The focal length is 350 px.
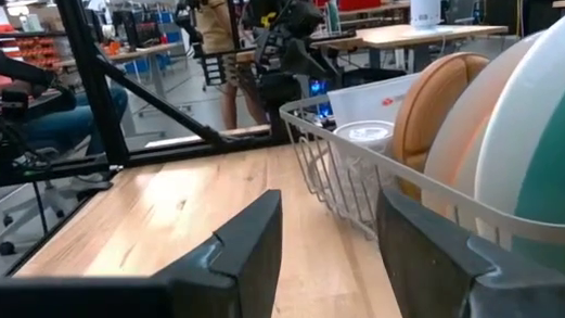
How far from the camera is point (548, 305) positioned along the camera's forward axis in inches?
1.71

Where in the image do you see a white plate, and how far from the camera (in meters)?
(536, 109), 0.210 meters

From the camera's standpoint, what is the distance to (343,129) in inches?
17.06

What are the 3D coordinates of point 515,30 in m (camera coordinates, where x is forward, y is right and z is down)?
(3.152, 2.155, -1.181)

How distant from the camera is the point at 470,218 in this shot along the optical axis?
20.7 cm

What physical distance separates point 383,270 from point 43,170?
77.8cm

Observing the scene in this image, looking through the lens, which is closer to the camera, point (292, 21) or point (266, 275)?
point (266, 275)

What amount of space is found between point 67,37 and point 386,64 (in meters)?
2.553

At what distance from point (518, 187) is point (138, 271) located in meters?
0.398

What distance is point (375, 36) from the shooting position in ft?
7.287

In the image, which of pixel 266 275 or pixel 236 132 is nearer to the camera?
pixel 266 275

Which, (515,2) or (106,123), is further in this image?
(515,2)

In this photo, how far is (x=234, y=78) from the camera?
2.285m

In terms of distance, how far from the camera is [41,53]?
3.367 metres

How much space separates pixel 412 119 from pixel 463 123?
0.298 feet

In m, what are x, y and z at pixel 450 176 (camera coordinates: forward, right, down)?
(0.265, 0.128, 0.013)

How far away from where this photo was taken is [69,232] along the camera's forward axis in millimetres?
545

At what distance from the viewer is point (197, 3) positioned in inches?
88.46
